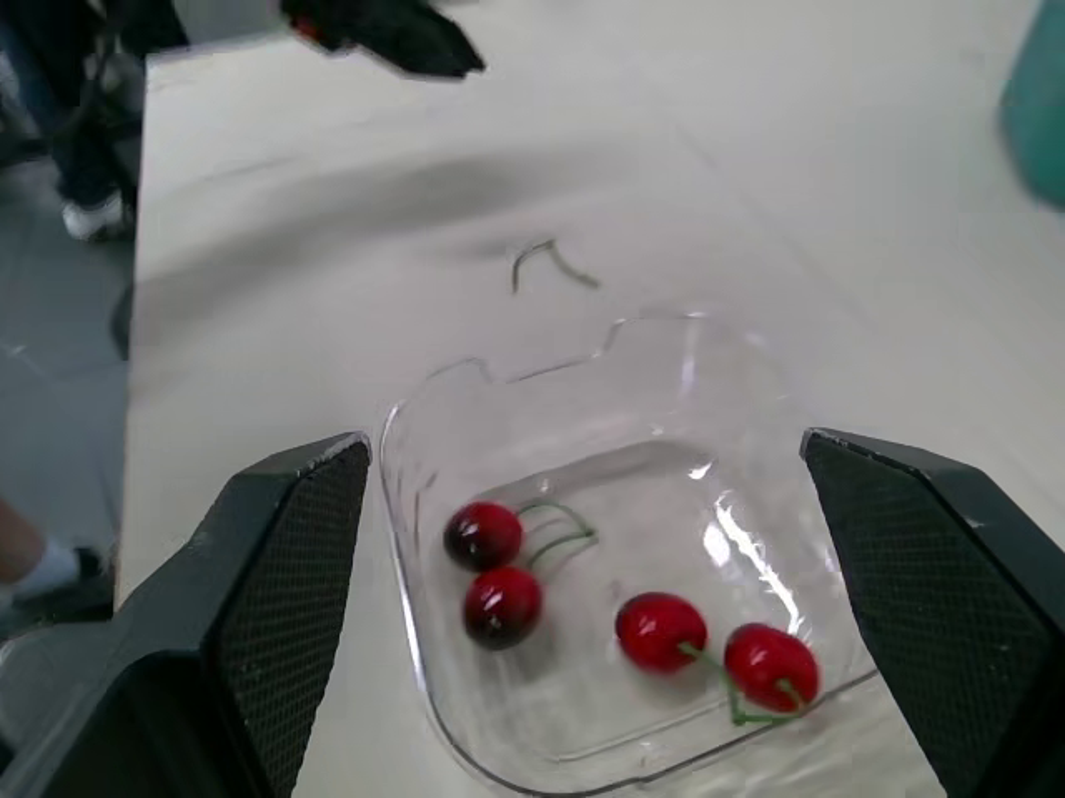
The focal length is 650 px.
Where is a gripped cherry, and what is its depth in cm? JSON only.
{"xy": [505, 597], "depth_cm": 23.7}
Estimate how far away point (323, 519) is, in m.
0.080
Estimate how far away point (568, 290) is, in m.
0.385
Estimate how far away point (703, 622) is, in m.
0.236
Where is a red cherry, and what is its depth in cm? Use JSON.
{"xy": [656, 622], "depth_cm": 23.0}
